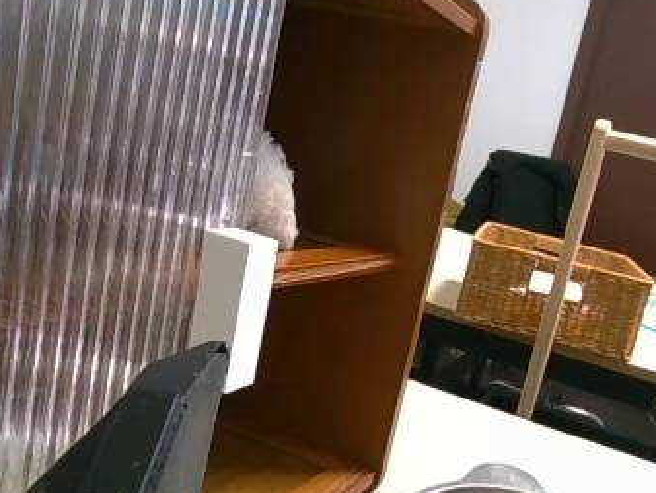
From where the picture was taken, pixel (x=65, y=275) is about 24.1 centimetres away.
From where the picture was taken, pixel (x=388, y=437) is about 51.9 centimetres away.
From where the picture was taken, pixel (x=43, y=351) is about 24.0 centimetres away.
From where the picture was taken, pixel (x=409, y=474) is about 57.7 centimetres away.
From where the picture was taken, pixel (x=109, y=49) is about 24.1 centimetres away.
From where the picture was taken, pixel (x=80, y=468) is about 7.9 centimetres away.
